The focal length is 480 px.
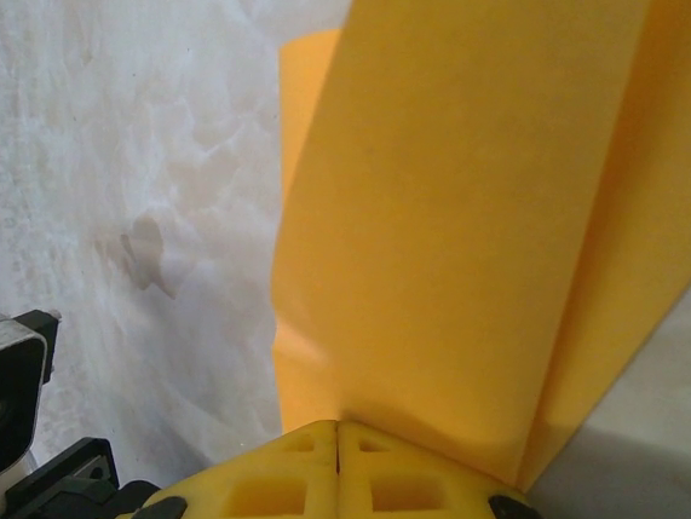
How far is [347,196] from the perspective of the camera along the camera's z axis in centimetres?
8.1

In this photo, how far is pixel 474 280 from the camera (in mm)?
68

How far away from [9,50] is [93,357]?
0.185 meters

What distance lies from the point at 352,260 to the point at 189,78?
0.072m

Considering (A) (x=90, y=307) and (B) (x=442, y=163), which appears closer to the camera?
(B) (x=442, y=163)

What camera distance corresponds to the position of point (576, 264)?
0.058 meters

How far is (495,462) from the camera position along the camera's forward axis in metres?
0.071

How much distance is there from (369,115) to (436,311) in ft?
0.106

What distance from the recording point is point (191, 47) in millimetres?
117

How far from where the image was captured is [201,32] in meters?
0.112

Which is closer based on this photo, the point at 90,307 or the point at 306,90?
the point at 306,90

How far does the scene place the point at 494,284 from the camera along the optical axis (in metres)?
0.066

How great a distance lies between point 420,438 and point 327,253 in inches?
1.42

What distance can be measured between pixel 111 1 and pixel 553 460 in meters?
0.171

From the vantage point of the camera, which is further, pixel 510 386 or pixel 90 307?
pixel 90 307

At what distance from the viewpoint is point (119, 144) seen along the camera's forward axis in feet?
0.537

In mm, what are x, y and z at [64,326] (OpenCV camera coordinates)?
(-171, 40, 283)

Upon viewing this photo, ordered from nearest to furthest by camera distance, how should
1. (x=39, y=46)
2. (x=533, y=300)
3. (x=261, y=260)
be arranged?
(x=533, y=300)
(x=261, y=260)
(x=39, y=46)

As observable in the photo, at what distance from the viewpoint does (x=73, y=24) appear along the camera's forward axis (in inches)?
7.07

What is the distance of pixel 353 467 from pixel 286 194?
5.1cm

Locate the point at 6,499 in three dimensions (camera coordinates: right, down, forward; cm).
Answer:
(-10.7, 7.6, 14.5)

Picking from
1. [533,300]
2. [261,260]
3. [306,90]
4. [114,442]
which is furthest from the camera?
[114,442]

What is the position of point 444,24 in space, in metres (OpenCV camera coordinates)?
(0.013, -0.031, 0.064)
